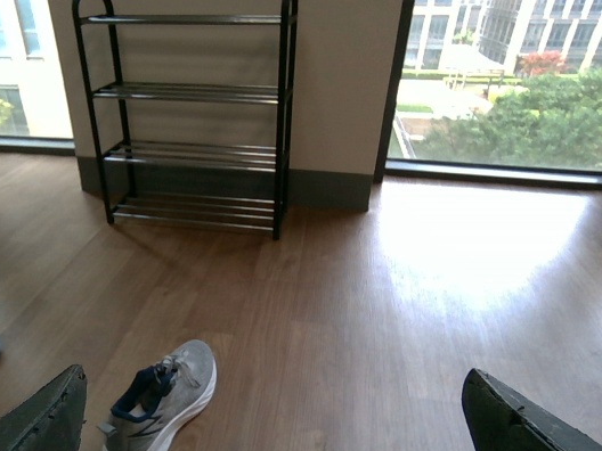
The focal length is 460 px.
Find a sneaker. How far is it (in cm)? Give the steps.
Location: (170, 392)
Edge pixels: (129, 388), (179, 427)
Size in the image = √((179 − 129)² + (427 − 388)²) = 63 px
Real size ≈ 9.3 cm
Distance = focal length × real size ÷ size in the image = 460 × 9.3 ÷ 63 = 67.9 cm
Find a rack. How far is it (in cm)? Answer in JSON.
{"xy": [235, 211], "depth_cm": 140.0}
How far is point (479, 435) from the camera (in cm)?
9.4
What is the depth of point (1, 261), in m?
1.143
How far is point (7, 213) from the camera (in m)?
1.389
